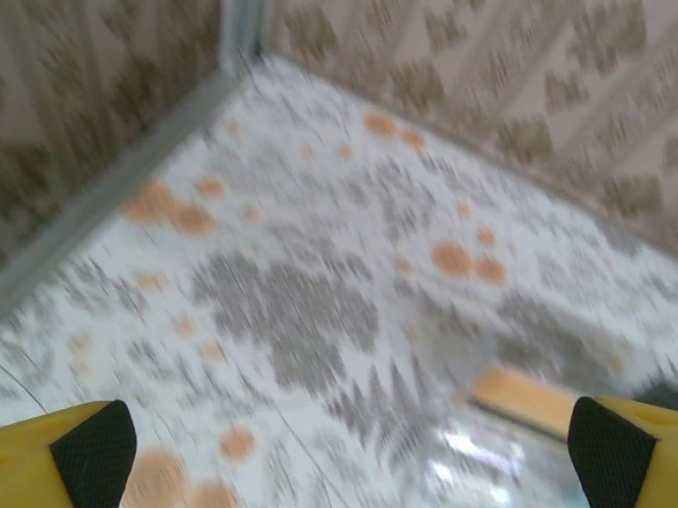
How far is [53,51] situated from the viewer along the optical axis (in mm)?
321

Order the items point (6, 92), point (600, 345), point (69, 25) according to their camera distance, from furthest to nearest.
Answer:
point (600, 345)
point (69, 25)
point (6, 92)

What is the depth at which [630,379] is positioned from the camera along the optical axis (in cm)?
40.9

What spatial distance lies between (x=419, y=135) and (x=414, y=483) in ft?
1.197

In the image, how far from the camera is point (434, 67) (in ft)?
1.656

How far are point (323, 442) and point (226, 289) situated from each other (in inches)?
5.44

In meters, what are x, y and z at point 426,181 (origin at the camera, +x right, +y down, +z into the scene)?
(0.093, -0.078, 0.481)

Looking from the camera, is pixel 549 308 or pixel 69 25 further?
pixel 549 308

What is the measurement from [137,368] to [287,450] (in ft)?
0.390

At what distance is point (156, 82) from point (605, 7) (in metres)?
0.433

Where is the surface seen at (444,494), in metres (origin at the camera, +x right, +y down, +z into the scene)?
(0.075, 0.172, 0.317)

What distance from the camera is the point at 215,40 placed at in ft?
1.719

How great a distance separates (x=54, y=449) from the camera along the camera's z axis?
0.234 ft

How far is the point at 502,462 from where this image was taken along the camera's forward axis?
13.33 inches

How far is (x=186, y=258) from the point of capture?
0.365 meters

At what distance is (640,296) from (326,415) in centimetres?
36.5

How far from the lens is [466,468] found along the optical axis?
0.330 meters

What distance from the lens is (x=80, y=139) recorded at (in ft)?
1.281

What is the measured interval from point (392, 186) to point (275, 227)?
0.450 ft

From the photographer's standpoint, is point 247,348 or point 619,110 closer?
point 247,348

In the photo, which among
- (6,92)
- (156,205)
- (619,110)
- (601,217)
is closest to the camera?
(6,92)

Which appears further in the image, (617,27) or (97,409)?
(617,27)

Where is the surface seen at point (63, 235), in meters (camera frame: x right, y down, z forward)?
(-0.215, -0.014, 0.350)
